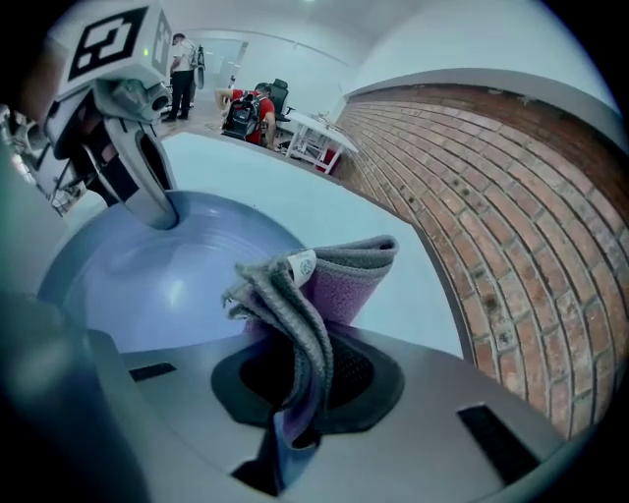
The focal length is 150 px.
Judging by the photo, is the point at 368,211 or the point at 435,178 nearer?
the point at 368,211

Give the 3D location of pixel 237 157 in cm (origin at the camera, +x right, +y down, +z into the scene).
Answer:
(-14.7, -17.7, 23.9)

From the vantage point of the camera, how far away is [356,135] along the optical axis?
1.406m

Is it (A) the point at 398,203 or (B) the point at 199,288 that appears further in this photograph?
(A) the point at 398,203

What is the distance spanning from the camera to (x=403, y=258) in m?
0.277

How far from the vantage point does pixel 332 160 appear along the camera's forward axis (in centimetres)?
108.0

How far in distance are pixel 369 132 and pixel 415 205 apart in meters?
1.096

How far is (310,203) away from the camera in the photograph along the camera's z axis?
243 mm

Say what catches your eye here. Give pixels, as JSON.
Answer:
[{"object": "plate", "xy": [147, 280]}]

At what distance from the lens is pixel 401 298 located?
205 millimetres

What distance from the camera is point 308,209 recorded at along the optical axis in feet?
0.757

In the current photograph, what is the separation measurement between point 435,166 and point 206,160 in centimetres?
77.3

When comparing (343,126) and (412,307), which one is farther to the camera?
(343,126)

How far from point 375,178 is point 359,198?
26.91 inches

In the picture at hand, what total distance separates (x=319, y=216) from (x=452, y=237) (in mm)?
457

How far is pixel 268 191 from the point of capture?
218 millimetres

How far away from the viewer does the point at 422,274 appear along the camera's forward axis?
0.279m

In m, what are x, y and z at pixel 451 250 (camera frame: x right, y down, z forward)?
(0.432, 0.001, 0.368)
